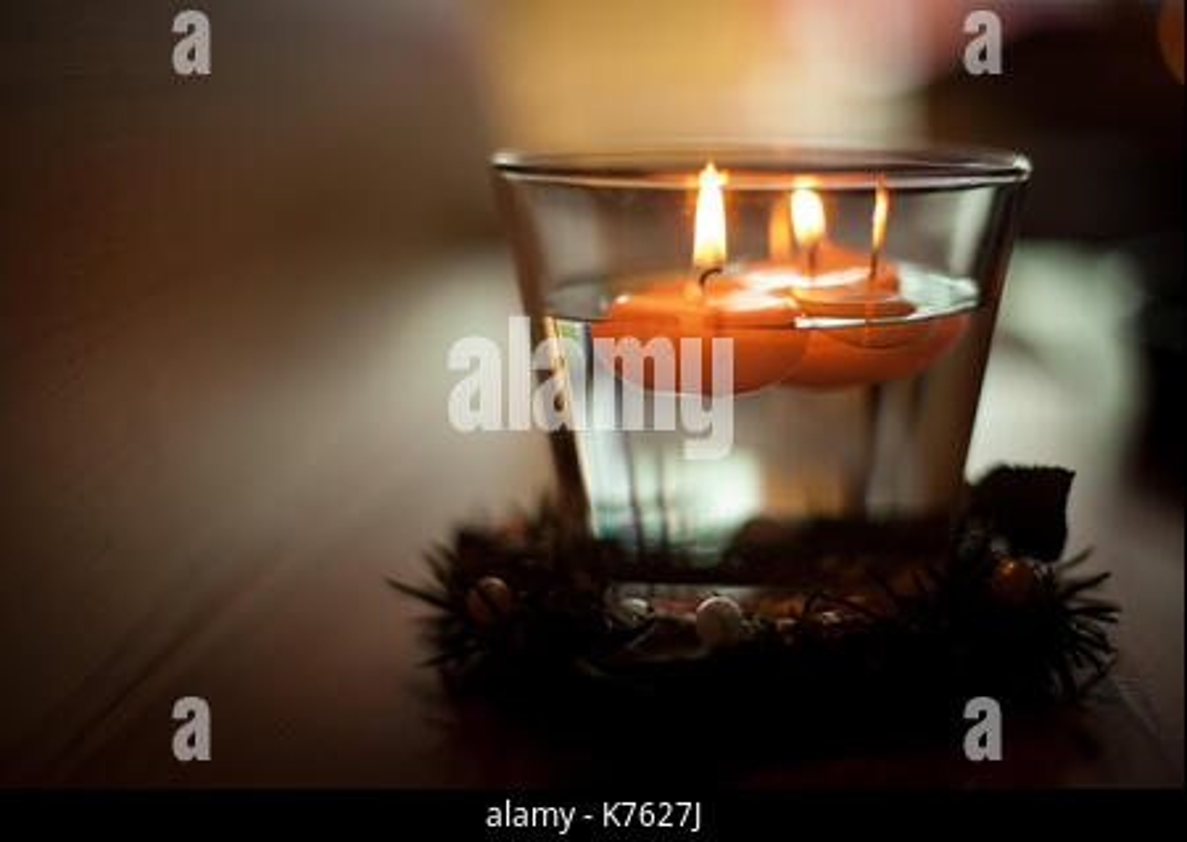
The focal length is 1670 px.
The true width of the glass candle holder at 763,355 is 3.8 inches.
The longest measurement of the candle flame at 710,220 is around 0.9 inches.
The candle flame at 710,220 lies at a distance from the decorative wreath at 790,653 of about 3.5 inches.
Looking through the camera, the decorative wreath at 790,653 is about 13.2 inches away.
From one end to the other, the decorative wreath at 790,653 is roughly 5.6 inches.
